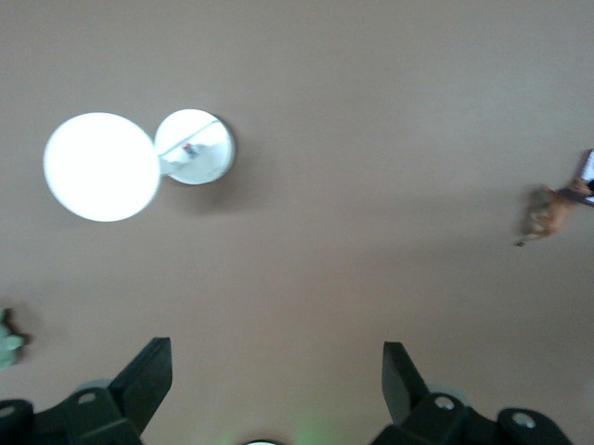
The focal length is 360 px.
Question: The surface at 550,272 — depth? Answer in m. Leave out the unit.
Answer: 0.64

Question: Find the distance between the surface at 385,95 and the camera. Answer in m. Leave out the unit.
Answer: 0.59

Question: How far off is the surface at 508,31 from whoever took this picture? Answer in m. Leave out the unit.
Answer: 0.57

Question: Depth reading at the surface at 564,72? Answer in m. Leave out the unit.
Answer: 0.58

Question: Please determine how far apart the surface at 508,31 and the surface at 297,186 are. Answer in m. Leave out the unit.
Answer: 0.42

